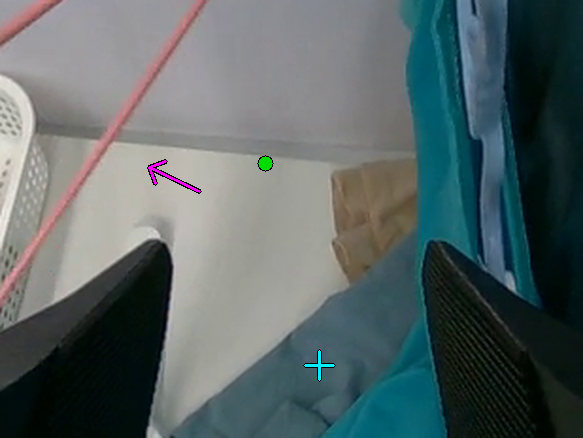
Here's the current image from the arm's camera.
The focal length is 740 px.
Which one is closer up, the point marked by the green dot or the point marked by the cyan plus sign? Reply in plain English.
Measured from the camera, the closer of the point marked by the green dot and the point marked by the cyan plus sign is the point marked by the cyan plus sign.
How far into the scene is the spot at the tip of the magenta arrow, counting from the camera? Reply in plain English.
The distance from the camera to the spot at the tip of the magenta arrow comes out to 26.4 inches.
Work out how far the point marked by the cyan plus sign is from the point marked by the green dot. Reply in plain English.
In the real scene, the point marked by the cyan plus sign and the point marked by the green dot are separated by 7.5 inches, point to point.
